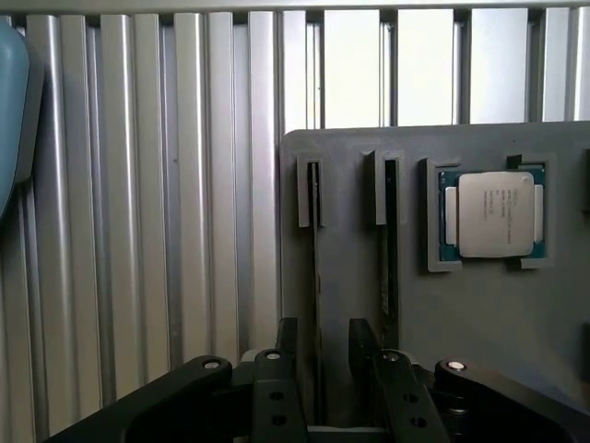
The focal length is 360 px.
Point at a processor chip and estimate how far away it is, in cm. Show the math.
Location: (496, 200)
Opposite edges: (496, 172), (496, 257)
Size in the image = 257 − 172 = 85 px
Real size ≈ 4.2 cm
Distance from the camera = focal length × real size / size in the image = 360 × 4.2 / 85 = 17.8 cm
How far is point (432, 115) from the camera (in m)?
0.196
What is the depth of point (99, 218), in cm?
20.3
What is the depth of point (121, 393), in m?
0.205
